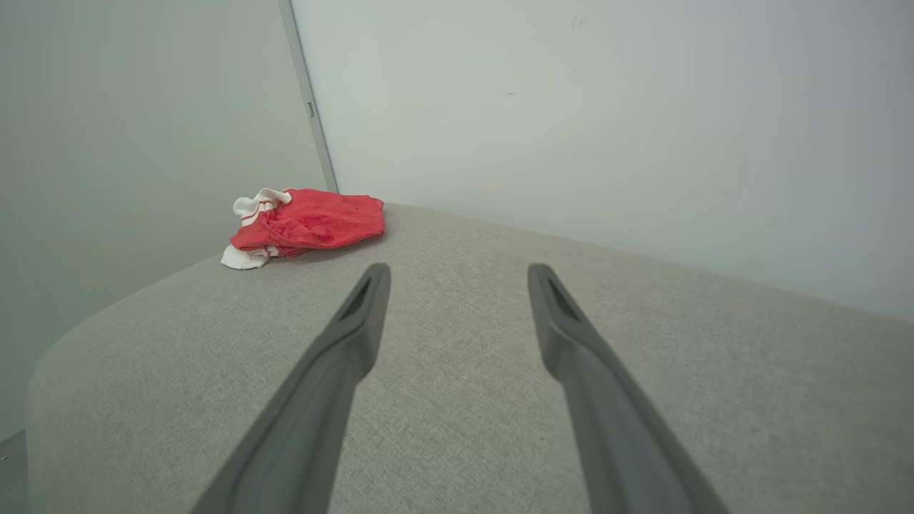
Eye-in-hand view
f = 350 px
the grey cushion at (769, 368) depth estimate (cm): 22.6
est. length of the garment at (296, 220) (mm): 197
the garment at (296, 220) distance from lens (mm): 426
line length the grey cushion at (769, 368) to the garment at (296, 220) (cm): 46.9
